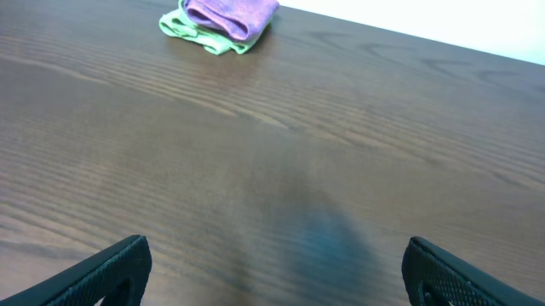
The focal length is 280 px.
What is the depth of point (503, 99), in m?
0.427
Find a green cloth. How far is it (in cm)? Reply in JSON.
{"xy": [176, 25], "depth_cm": 39.4}
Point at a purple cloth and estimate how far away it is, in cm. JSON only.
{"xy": [239, 17], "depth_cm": 37.2}
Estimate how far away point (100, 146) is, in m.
0.265
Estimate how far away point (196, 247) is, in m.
0.215
